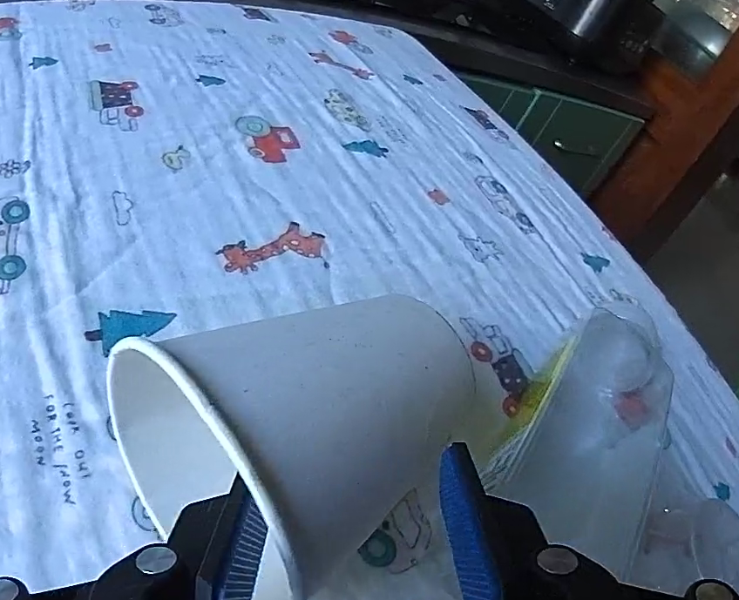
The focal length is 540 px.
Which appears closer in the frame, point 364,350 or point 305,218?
point 364,350

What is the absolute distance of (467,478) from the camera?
0.10 m

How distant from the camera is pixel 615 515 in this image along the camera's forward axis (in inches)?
5.92

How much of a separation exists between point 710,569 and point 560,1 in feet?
3.02

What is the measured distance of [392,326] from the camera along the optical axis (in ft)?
0.47

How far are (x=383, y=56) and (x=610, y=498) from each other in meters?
0.41

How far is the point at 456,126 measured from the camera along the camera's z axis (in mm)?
388

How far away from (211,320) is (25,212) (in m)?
0.09

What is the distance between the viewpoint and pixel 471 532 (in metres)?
0.09

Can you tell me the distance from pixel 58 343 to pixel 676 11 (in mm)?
1334

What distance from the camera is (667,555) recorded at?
7.58 inches

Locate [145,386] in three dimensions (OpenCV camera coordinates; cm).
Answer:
(-5.8, 2.2, 12.9)

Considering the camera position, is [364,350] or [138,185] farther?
[138,185]

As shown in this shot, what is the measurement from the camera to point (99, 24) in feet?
1.02

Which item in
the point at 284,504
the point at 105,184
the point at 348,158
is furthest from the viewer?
the point at 348,158

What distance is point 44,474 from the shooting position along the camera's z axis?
0.13 m

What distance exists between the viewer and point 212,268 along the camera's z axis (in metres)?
0.20

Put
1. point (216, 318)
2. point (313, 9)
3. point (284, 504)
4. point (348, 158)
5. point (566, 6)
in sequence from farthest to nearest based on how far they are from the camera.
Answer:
point (566, 6)
point (313, 9)
point (348, 158)
point (216, 318)
point (284, 504)

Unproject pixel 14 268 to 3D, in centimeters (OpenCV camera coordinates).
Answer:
(-13.1, -1.3, 16.7)

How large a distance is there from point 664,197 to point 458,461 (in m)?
1.16

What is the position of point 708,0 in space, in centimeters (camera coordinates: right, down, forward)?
(75.2, -67.2, 87.8)

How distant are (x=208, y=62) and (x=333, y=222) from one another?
0.16 meters

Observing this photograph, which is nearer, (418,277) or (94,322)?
(94,322)
